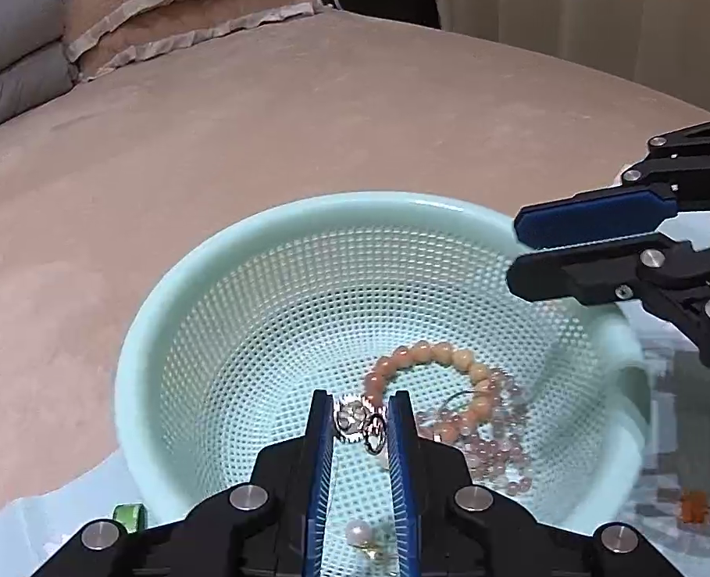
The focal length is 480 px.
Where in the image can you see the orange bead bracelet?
(440, 356)

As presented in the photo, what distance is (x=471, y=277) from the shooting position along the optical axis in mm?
255

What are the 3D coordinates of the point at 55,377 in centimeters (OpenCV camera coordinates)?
(-19.3, 5.7, 26.4)

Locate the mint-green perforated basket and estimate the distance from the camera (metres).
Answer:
(169, 356), 0.193 metres

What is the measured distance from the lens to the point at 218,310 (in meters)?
0.229

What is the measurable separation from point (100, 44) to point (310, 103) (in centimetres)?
78.5

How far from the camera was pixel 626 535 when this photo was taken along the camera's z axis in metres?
0.064

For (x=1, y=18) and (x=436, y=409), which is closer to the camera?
(x=436, y=409)

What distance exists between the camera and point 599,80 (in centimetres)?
65.2

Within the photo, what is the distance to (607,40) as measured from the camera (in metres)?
1.047

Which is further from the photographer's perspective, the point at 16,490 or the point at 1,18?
the point at 1,18

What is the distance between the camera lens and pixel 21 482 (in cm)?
20.6

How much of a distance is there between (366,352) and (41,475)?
0.201m

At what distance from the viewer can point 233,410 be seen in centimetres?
23.7

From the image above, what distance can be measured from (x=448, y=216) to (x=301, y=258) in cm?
8.1

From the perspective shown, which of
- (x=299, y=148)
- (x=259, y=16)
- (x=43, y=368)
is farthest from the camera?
(x=259, y=16)

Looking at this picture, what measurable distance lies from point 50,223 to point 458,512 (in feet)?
1.612

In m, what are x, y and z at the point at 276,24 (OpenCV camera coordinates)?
(-0.200, -0.667, 1.079)

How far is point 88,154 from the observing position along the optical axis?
560 millimetres

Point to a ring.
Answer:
(358,423)
